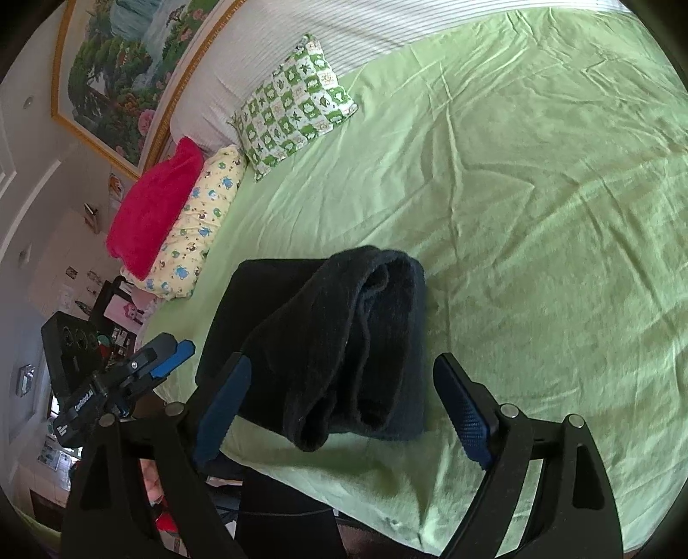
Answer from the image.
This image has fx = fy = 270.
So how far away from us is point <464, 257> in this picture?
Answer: About 17.5 cm.
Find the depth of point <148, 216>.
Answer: About 57.2 cm.
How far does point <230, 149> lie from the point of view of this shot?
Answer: About 68.6 cm.
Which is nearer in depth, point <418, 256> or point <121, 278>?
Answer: Point <418, 256>.
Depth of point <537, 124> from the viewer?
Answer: About 16.3 cm.
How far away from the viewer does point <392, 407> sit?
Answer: About 12.5 cm.
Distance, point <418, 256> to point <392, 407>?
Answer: About 13.1 cm.
